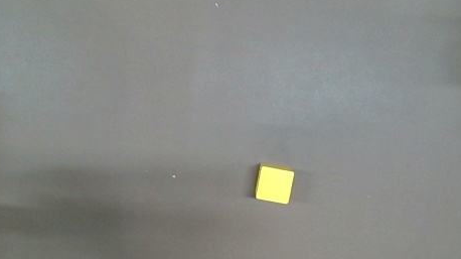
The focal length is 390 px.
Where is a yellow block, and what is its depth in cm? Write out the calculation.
Position in the image: (274, 184)
Endpoints: (271, 200), (277, 167)
Apparent size = √((277 − 271)² + (200 − 167)²) = 34 px
Physical size ≈ 5.1 cm
Distance from the camera = focal length × physical size / apparent size = 390 × 5.1 / 34 = 58.5 cm
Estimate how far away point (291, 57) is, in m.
0.603
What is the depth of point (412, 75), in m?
0.602
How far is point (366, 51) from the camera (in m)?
0.599
